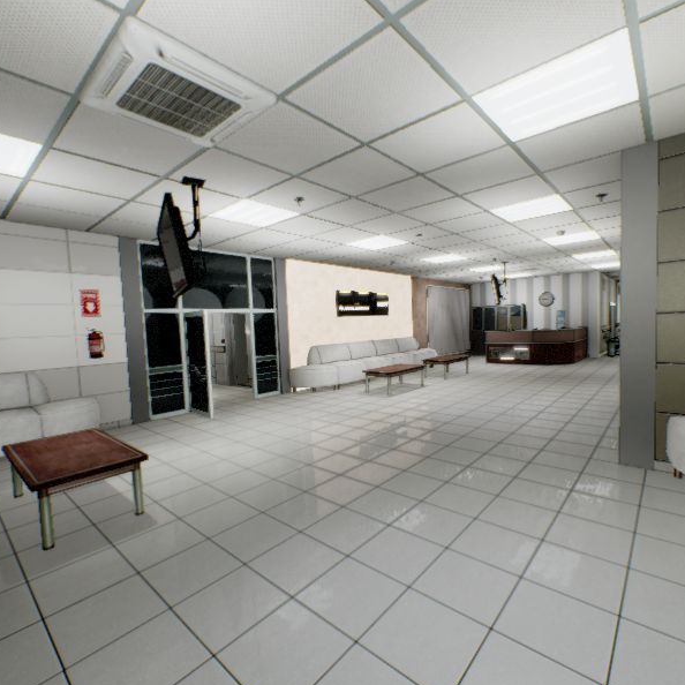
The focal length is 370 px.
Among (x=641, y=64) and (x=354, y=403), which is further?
(x=354, y=403)

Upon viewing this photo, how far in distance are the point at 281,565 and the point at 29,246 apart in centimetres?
605

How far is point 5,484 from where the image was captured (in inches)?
163

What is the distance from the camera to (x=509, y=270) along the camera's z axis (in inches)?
499

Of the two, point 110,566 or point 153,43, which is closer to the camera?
point 153,43

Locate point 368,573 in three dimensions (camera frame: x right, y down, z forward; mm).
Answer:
(171, 1502, 2361)

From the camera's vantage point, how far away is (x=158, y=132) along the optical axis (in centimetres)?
317

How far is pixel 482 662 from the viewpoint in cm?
170

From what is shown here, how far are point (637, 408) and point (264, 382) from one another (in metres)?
7.02

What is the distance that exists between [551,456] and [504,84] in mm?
3760

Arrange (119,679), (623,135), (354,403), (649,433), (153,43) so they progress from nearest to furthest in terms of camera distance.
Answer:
(119,679) → (153,43) → (623,135) → (649,433) → (354,403)

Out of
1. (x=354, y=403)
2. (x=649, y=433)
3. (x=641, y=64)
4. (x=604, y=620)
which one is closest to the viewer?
(x=604, y=620)

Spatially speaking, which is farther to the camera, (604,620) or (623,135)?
(623,135)

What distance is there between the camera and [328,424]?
601cm

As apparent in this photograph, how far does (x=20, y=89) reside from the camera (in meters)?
2.59

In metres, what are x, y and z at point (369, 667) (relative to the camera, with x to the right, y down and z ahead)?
(0.13, 1.53, 1.71)

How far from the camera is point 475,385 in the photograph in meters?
9.02

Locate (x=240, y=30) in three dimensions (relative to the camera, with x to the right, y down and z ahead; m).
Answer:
(-0.57, -1.75, 2.13)

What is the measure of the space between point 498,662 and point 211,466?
11.6ft

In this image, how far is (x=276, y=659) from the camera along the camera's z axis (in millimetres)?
1782

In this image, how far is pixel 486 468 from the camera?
3941mm

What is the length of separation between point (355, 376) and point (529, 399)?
4.18m

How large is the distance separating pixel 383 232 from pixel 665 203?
410 centimetres
